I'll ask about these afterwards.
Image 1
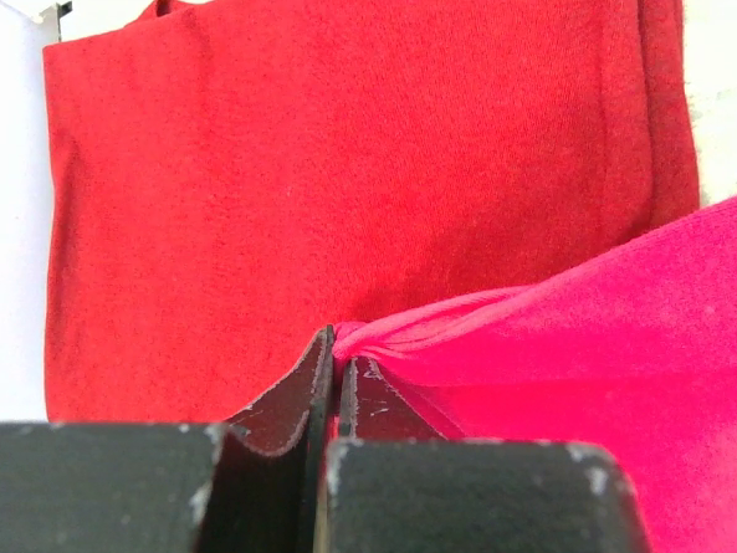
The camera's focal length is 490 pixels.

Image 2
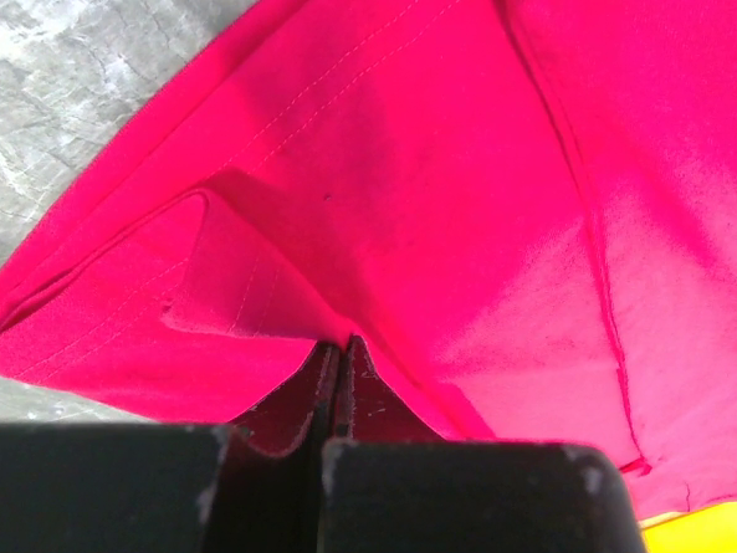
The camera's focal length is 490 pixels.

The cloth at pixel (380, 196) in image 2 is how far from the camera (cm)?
~14.5 centimeters.
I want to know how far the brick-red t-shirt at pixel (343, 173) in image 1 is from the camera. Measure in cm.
~18.1 centimeters.
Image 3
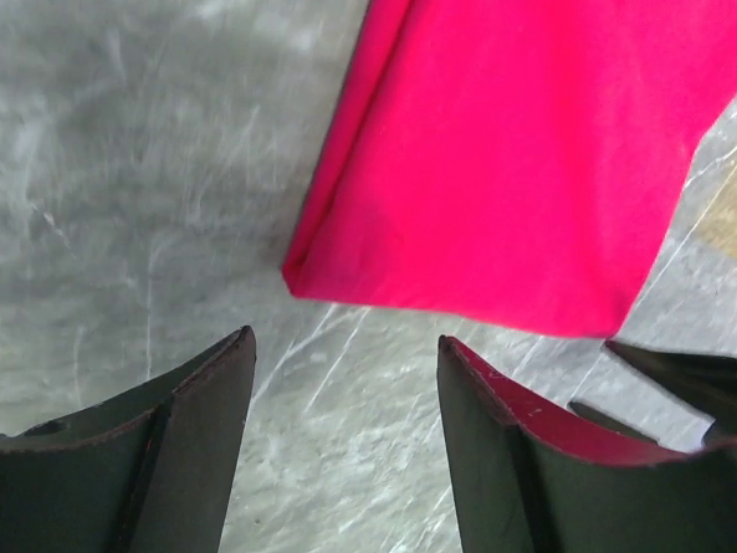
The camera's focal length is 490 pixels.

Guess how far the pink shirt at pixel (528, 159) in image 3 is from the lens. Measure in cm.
~23.1 centimeters.
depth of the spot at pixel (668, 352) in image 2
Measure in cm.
~25.6 centimeters.
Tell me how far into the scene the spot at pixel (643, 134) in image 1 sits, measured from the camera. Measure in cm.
~14.2 centimeters.
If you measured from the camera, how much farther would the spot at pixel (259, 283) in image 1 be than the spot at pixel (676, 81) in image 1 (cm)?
~4.6 centimeters.
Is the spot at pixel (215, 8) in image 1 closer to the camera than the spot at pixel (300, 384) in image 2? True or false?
False.
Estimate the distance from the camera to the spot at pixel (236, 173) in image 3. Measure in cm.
~16.6 centimeters.
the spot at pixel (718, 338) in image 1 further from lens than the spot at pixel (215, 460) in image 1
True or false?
True.
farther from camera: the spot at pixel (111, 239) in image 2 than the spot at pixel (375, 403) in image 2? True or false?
True.
